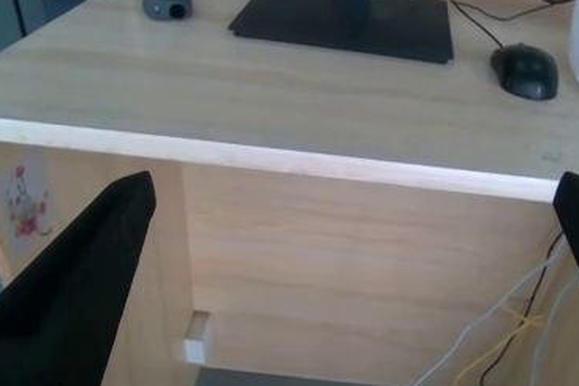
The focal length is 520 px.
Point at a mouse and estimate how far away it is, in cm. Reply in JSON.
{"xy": [522, 65], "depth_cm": 46.1}
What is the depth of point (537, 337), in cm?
103.8
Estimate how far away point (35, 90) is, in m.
0.387
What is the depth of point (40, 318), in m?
0.085
